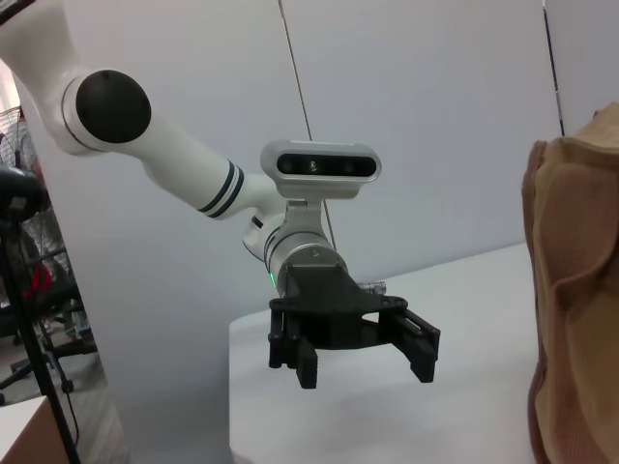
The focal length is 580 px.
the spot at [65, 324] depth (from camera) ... 336 centimeters
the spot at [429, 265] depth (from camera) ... 95 centimeters
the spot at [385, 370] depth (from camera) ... 62 centimeters
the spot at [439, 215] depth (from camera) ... 94 centimeters
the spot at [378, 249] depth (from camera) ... 94 centimeters
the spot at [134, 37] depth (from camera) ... 83 centimeters
